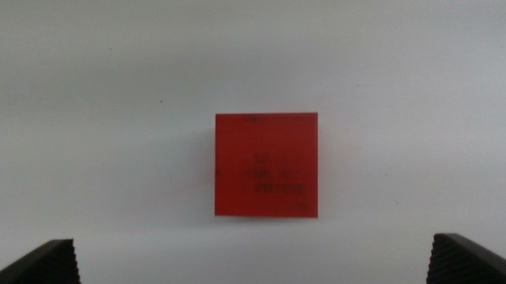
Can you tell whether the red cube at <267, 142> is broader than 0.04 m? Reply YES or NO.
YES
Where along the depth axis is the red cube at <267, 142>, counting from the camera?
0.210 m
